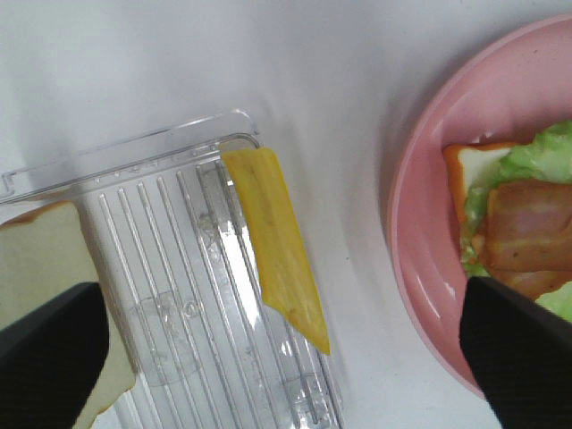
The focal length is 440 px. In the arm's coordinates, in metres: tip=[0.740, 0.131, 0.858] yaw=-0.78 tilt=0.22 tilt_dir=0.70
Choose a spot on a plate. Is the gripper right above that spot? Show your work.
Plate: at (511, 91)
Where the gripper would land: (278, 250)
Offset right in the image ≈ 0.125 m
Offset up in the image ≈ 0.071 m
Image right, in the arm's axes = (cos(yaw), sin(yaw)) = (cos(-0.78), sin(-0.78)) = (0.711, -0.703)
Image up, in the arm's axes = (-sin(yaw), cos(yaw)) = (0.703, 0.711)
Move = offset right × image right + offset up × image up = 0.125 × (0.711, -0.703) + 0.071 × (0.703, 0.711) = (0.139, -0.037) m
New position = tip + move = (0.740, 0.131) + (0.139, -0.037) = (0.879, 0.094) m
Distance to move = √(0.139² + (-0.037)²) = 0.144 m
Lined up (within 0.02 m)? 0.144 ≥ 0.02, so no
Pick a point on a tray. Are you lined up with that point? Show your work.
Tray: at (221, 362)
Where the gripper would land: (278, 250)
Offset right in the image ≈ -0.029 m
Offset up in the image ≈ -0.084 m
Image right, in the arm's axes = (cos(yaw), sin(yaw)) = (cos(-0.78), sin(-0.78)) = (0.711, -0.703)
Image up, in the arm's axes = (-sin(yaw), cos(yaw)) = (0.703, 0.711)
Move = offset right × image right + offset up × image up = -0.029 × (0.711, -0.703) + (-0.084) × (0.703, 0.711) = (-0.080, -0.039) m
New position = tip + move = (0.740, 0.131) + (-0.080, -0.039) = (0.660, 0.092) m
Distance to move = √((-0.080)² + (-0.039)²) = 0.089 m
Lined up (within 0.02 m)? 0.089 ≥ 0.02, so no
